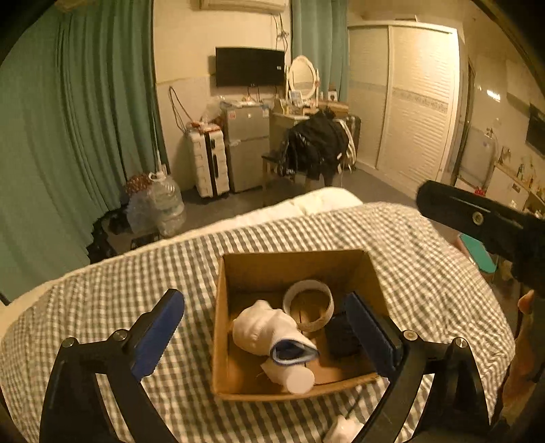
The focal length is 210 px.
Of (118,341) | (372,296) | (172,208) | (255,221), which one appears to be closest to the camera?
(118,341)

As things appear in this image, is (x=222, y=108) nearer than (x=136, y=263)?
No

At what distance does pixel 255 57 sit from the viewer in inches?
57.93

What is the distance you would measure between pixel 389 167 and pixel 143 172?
2667 millimetres

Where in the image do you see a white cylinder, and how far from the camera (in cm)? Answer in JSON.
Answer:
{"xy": [293, 375], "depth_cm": 17.3}

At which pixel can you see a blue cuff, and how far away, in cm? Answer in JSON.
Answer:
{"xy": [289, 350], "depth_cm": 20.1}

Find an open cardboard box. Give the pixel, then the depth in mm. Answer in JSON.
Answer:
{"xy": [290, 266], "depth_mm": 294}

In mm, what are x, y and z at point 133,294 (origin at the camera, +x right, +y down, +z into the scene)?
(-242, 112, 320)

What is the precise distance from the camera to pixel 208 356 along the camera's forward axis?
266 mm

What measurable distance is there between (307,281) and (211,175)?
1536 millimetres

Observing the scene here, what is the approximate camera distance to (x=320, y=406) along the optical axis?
21.2 cm

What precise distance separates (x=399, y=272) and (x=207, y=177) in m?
1.583

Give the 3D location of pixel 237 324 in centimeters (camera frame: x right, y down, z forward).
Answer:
(-3.6, 12.2, 26.2)

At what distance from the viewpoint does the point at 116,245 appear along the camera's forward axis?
1380 millimetres

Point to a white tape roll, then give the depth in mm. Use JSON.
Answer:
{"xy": [308, 303], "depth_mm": 331}

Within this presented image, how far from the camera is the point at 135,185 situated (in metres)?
1.645

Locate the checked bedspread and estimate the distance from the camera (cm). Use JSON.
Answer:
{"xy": [102, 307], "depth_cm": 29.0}

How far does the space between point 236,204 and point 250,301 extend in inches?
58.92

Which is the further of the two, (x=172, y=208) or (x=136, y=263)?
(x=172, y=208)

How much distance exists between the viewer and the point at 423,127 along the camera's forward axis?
56.25 inches

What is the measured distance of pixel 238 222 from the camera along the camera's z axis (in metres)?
0.610

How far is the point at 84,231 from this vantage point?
1251 millimetres
